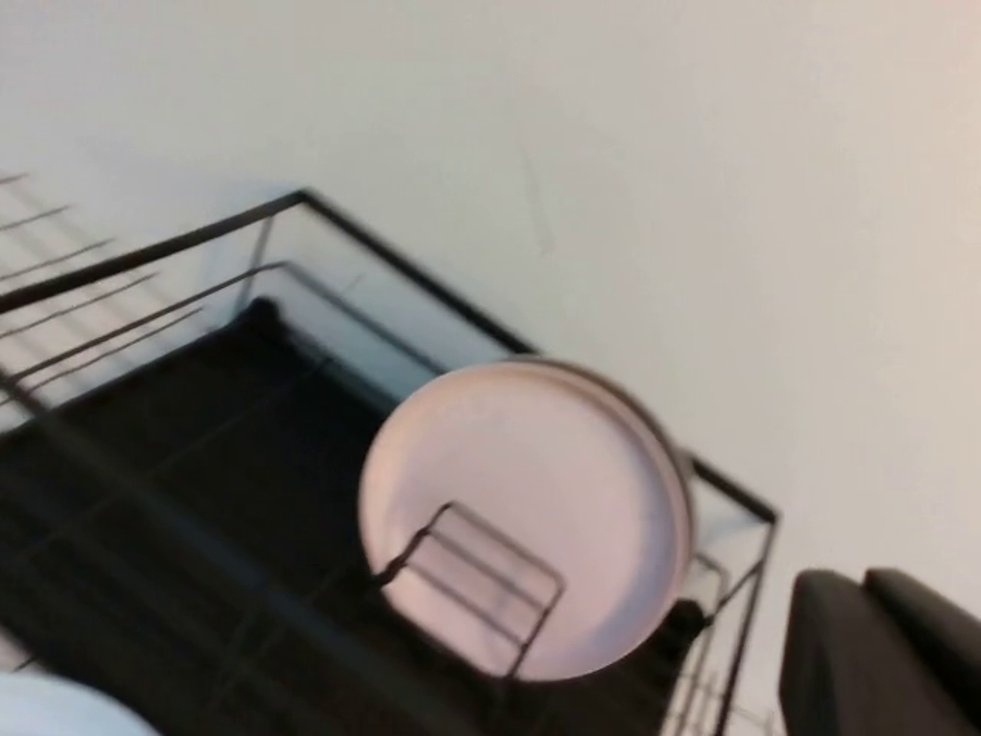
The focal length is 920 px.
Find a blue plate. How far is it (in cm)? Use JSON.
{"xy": [46, 710], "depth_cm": 41.9}
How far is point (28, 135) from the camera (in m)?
0.787
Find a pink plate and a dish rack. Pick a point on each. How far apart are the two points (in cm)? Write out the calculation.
Pink plate: at (521, 508), depth ≈ 50.5 cm
Dish rack: at (155, 462), depth ≈ 56.4 cm
Difference in the image plane ≈ 22.0 cm
Depth difference = 56.4 - 50.5 = 5.9 cm
Straight-line distance = sqrt(difference in the image plane^2 + depth difference^2) = sqrt(22.0^2 + 5.9^2) = 22.8 cm
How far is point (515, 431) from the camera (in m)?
0.492
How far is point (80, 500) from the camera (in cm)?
52.4
